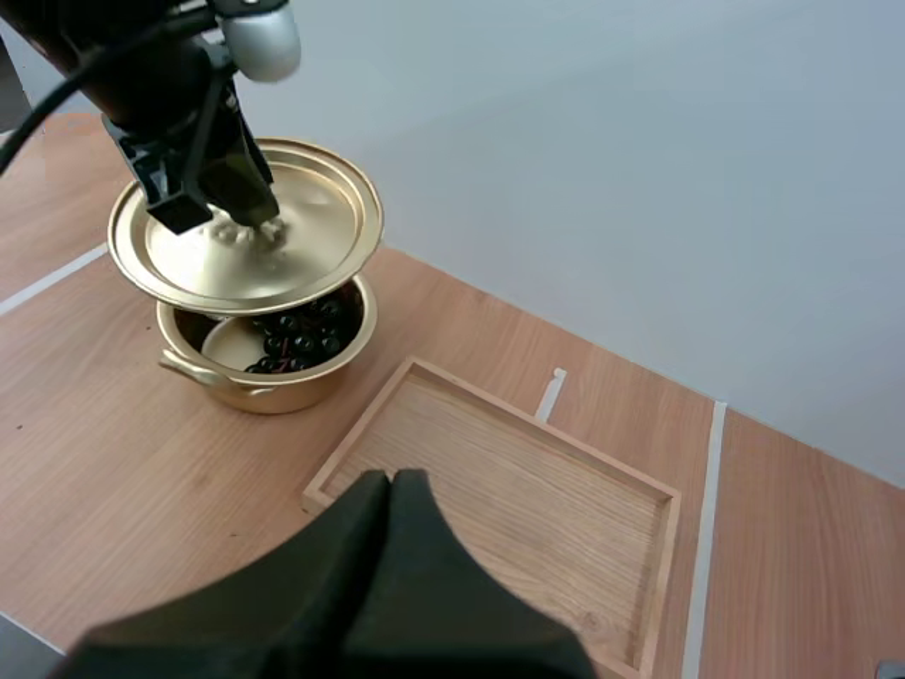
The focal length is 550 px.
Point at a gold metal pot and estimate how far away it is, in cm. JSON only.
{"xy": [269, 395], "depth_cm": 40.8}
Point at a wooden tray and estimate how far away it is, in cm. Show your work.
Position in the image: (573, 529)
Endpoints: (356, 424), (663, 596)
Apparent size = sqrt((663 - 356)**2 + (596 - 424)**2) = 352 px
Real size ~ 25.9 cm
Depth = focal length * real size / apparent size = 550 * 25.9 / 352 = 40.5 cm
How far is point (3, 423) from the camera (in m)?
0.39
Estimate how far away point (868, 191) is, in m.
0.39
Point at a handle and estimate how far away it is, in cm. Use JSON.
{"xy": [208, 378], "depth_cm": 35.7}
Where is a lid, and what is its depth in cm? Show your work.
Position in the image: (224, 268)
Endpoints: (124, 275), (373, 189)
Apparent size = sqrt((373 - 124)**2 + (275 - 189)**2) = 263 px
Real size ~ 17.0 cm
Depth = focal length * real size / apparent size = 550 * 17.0 / 263 = 35.6 cm
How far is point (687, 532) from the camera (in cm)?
45.6
